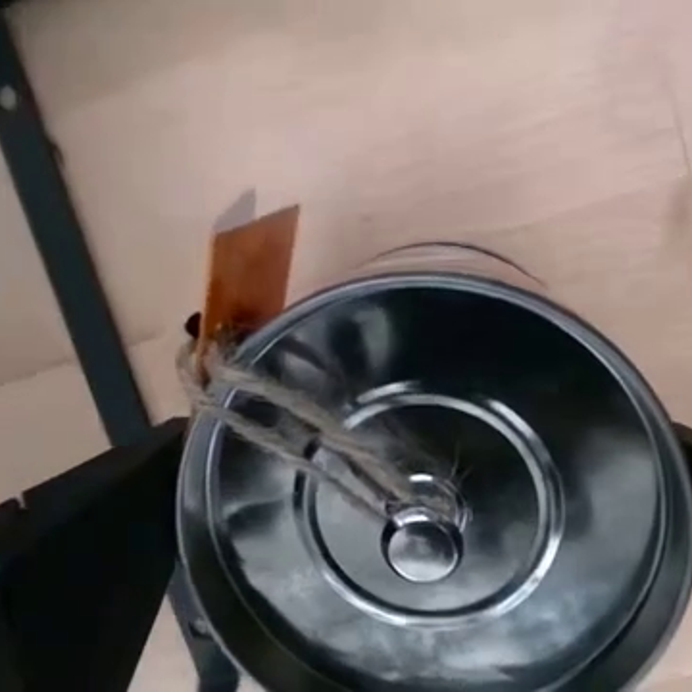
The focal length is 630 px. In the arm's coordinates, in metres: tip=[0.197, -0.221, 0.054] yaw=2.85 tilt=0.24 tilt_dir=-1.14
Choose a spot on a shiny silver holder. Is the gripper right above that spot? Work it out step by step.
Shiny silver holder: at (421, 512)
Going straight down, the gripper lands at: (433, 451)
Error right in the picture ~ 0.000 m
Error up in the picture ~ -0.001 m
Picture right, in the arm's axes = (cos(yaw), sin(yaw)) = (cos(2.85), sin(2.85)) = (-0.958, 0.287)
Picture up, in the arm's axes = (-sin(yaw), cos(yaw)) = (-0.287, -0.958)
Move = error right * picture right + error up * picture up = 0.000 * (-0.958, 0.287) + (-0.001) * (-0.287, -0.958) = (0.000, 0.001) m
Target = tip + move = (0.197, -0.221) + (0.000, 0.001) = (0.197, -0.220) m
Distance to move = sqrt(0.000**2 + 0.001**2) = 0.001 m
Lined up (within 0.02 m)? 0.001 < 0.02, so yes
